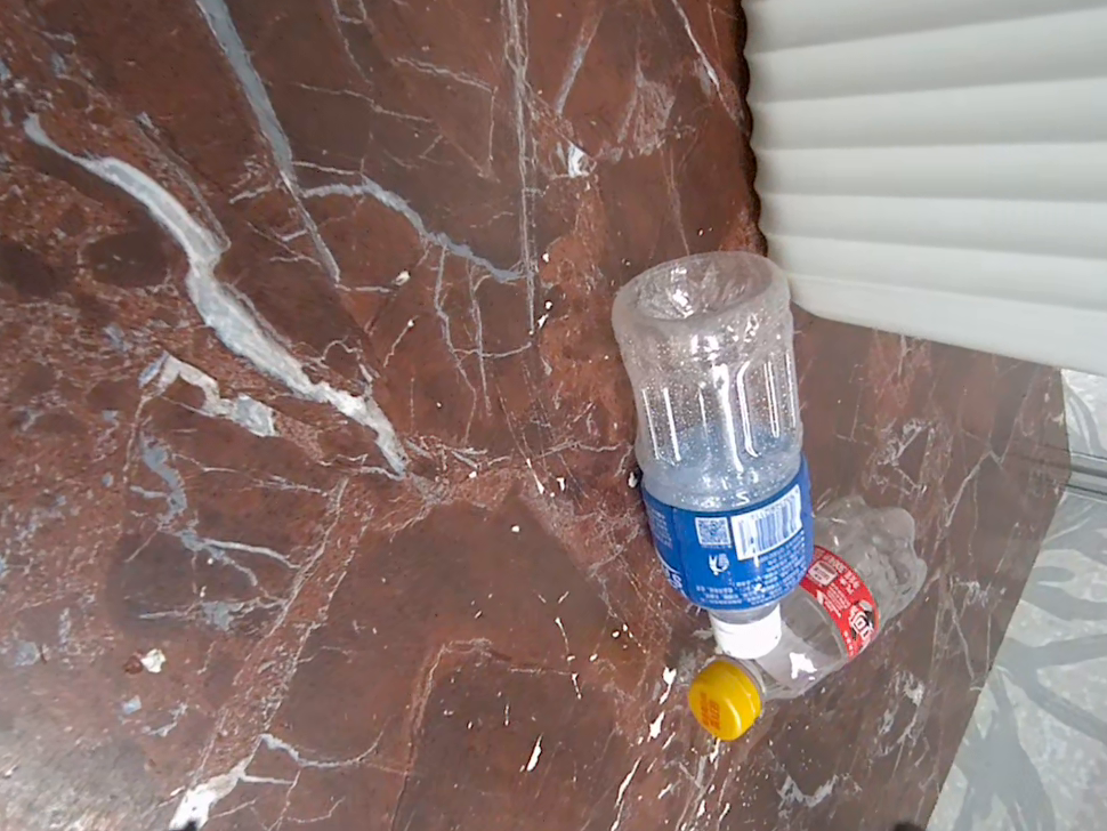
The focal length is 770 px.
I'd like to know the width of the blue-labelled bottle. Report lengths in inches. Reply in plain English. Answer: A grasp on the blue-labelled bottle requires a jaw opening of about 2.3 in.
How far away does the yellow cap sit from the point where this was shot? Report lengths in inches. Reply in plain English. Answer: The yellow cap appears at a camera distance of 13.3 in.
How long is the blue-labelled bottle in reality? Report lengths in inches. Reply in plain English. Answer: Measured end to end, the blue-labelled bottle is approximately 6.4 in.
